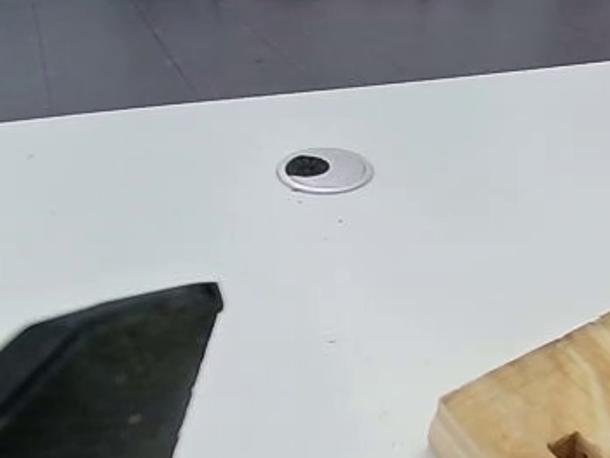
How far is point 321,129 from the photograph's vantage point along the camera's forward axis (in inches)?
16.85

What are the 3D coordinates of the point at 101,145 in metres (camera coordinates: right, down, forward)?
(-0.130, -0.054, 0.405)

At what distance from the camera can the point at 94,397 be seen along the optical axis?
0.233ft

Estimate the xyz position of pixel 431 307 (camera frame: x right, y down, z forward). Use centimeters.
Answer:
(6.2, 3.9, 25.6)

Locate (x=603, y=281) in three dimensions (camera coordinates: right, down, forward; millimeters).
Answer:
(165, 28, 266)

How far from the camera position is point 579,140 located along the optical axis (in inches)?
16.32

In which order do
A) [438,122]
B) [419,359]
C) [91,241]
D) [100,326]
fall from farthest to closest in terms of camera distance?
[438,122] → [91,241] → [419,359] → [100,326]

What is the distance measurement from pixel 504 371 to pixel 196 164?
0.265m

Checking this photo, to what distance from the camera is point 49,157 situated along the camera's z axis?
393mm

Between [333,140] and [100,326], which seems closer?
[100,326]

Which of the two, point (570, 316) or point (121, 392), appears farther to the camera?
point (570, 316)

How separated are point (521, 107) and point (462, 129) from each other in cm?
8.7

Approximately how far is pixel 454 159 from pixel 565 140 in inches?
4.38

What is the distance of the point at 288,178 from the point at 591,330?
22.4 cm

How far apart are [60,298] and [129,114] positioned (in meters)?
0.207

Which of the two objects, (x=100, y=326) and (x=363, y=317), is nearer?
(x=100, y=326)

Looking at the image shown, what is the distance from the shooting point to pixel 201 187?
35.9 centimetres

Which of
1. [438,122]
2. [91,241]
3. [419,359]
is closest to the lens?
[419,359]

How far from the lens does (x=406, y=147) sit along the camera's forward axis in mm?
405

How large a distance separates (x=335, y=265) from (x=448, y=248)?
6.7 centimetres

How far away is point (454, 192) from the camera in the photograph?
0.347 metres

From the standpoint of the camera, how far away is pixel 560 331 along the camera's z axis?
235 millimetres

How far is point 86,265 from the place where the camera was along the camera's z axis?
0.977ft
